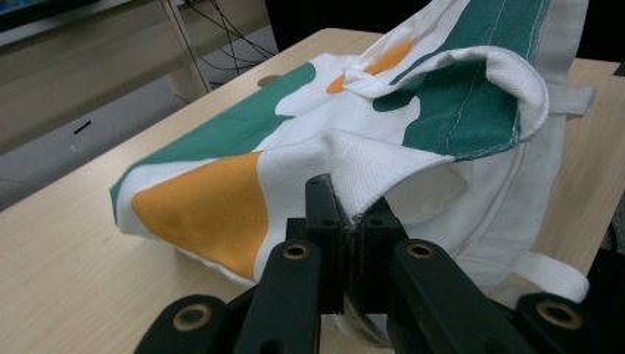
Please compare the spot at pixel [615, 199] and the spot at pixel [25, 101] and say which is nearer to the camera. Closer: the spot at pixel [615, 199]
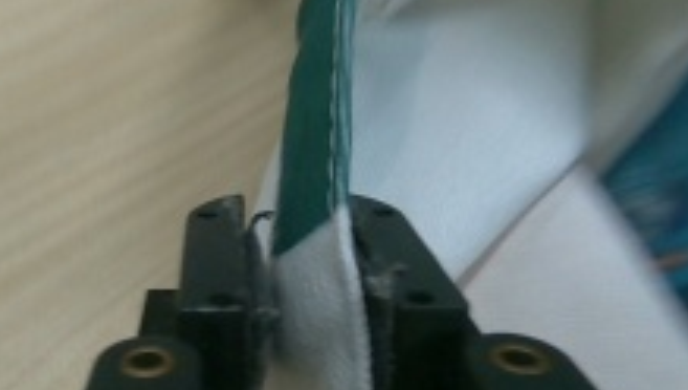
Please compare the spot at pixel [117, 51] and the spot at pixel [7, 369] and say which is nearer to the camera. Closer: the spot at pixel [7, 369]
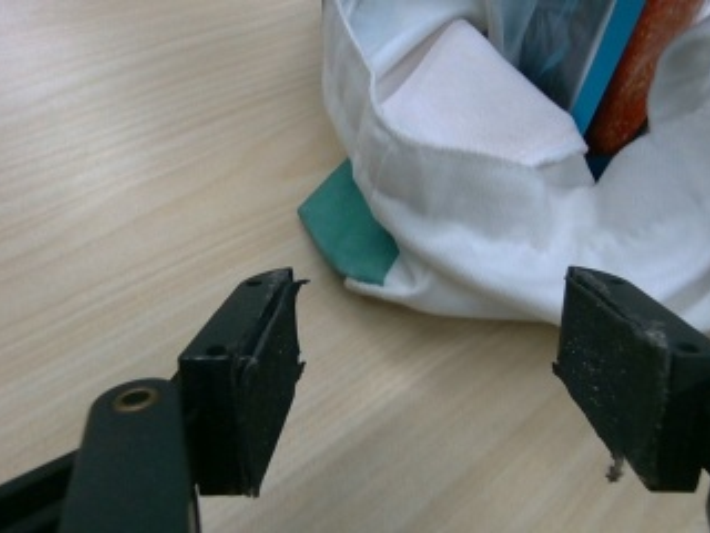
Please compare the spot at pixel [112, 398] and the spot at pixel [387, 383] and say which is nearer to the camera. Closer: the spot at pixel [112, 398]
